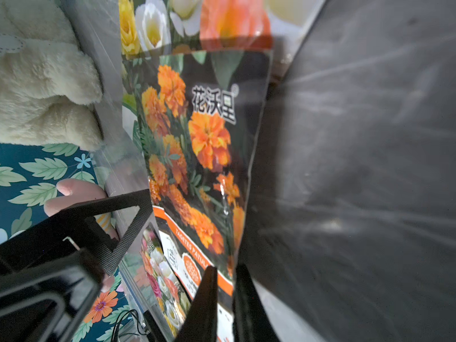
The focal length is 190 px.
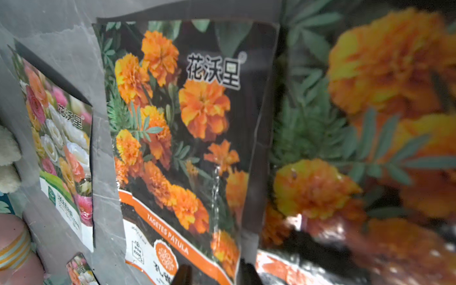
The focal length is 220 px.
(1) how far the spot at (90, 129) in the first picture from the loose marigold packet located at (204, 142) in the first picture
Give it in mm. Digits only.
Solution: 215
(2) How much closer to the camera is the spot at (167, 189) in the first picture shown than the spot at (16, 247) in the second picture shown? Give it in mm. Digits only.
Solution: 230
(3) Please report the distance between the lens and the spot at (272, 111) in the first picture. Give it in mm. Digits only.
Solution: 65
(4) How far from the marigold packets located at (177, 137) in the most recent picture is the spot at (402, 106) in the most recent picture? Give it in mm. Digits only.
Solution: 83
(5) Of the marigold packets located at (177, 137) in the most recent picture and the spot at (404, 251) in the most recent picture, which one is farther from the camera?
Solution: marigold packets located at (177, 137) in the most recent picture
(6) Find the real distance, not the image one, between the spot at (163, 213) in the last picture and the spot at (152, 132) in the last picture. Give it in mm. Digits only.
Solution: 48
